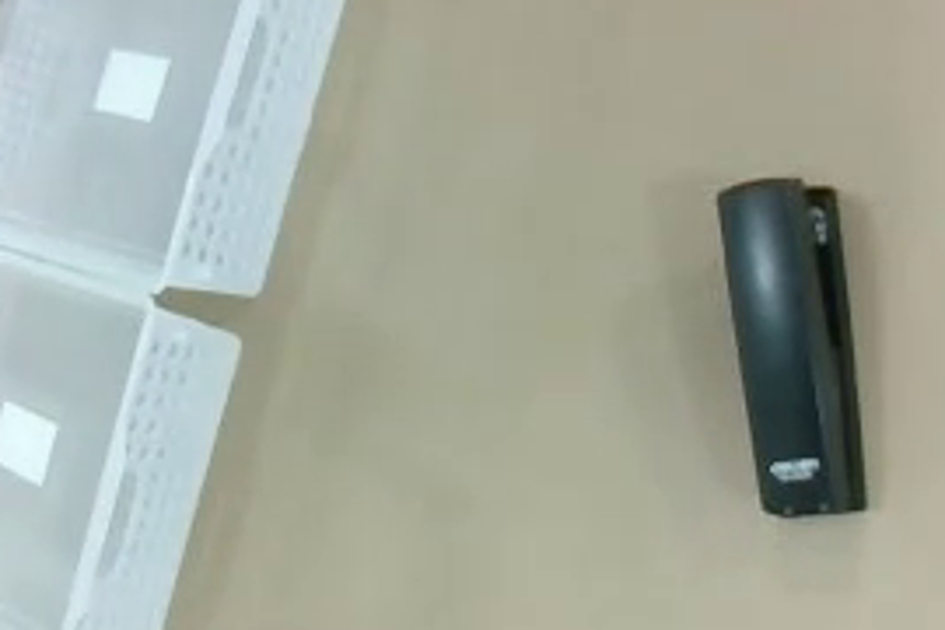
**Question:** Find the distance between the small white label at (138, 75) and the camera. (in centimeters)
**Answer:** 68.6 centimeters

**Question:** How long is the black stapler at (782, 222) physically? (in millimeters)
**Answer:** 113 millimeters

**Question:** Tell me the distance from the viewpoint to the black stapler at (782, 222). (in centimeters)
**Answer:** 40.5 centimeters

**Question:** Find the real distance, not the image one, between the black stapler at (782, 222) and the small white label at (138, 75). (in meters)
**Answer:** 0.393 meters

